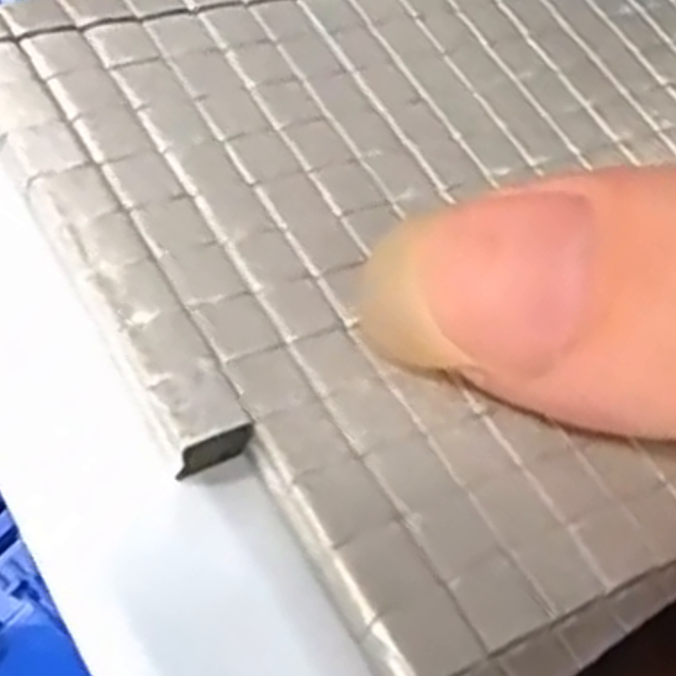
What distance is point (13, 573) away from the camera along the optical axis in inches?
5.92

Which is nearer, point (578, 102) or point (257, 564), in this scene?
point (257, 564)

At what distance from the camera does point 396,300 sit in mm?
95

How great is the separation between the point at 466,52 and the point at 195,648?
73 millimetres

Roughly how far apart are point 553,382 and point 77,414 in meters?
0.038

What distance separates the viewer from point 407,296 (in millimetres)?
95

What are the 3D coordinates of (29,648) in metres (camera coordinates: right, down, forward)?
(-0.039, 0.040, 0.149)

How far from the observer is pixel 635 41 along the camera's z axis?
5.30 inches

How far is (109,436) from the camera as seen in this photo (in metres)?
0.090

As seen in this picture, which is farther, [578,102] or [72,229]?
[578,102]

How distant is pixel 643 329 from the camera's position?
8.7cm

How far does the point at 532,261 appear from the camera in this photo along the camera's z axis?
0.301 ft

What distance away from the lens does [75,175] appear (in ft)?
0.327

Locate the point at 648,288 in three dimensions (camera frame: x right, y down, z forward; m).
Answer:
(0.024, -0.004, 0.087)

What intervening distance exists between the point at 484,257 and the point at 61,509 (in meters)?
0.039

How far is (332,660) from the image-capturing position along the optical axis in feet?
0.270

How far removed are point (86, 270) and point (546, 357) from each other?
3.8 centimetres

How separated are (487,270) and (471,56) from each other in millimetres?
41

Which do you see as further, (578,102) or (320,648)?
(578,102)

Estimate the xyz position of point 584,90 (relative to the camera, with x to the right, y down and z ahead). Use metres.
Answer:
(0.028, -0.028, 0.127)
